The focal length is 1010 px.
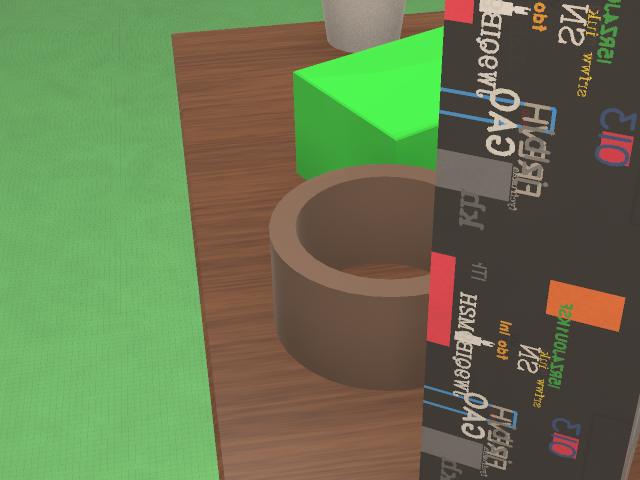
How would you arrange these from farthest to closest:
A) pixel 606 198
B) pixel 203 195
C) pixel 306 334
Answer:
pixel 203 195 > pixel 306 334 > pixel 606 198

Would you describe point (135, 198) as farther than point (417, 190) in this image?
Yes

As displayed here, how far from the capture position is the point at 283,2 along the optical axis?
7.908ft

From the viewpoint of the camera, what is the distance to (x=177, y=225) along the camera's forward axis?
1634 mm

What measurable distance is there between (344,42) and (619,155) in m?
0.466

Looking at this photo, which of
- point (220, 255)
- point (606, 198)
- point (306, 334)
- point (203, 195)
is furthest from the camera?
point (203, 195)

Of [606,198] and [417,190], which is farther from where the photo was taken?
[417,190]

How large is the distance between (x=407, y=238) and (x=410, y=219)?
0.035 feet

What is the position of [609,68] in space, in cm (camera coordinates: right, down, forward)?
(6.1, -3.6, 21.1)

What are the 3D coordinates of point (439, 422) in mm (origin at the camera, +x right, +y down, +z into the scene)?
(34, 52, 288)

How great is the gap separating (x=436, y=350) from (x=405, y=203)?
18.8 centimetres

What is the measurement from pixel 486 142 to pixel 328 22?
457mm

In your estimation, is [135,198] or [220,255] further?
[135,198]

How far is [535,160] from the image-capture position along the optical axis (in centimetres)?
23.0

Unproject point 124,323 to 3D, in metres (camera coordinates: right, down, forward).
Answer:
(-0.278, 0.119, 1.431)

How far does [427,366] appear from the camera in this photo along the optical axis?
278 millimetres

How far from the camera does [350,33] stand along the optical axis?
2.175ft

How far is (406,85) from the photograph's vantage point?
49.4 centimetres

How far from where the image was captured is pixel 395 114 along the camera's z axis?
0.470 metres

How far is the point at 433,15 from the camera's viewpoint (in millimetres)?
722

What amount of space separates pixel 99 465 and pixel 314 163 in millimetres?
799

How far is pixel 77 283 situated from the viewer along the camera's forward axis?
1511 millimetres

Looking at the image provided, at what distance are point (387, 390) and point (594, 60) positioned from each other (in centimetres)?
22.0
